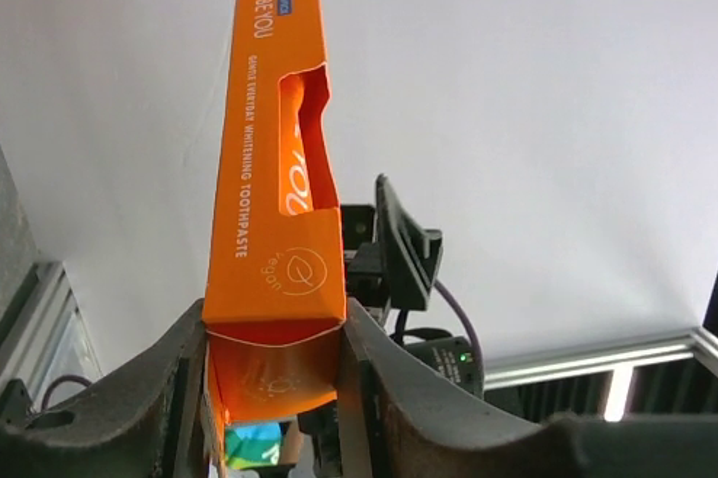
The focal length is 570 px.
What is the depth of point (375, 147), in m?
0.708
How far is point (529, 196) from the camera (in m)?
0.757
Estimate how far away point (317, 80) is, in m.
0.180
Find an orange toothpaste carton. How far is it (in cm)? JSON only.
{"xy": [276, 281], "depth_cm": 12.7}
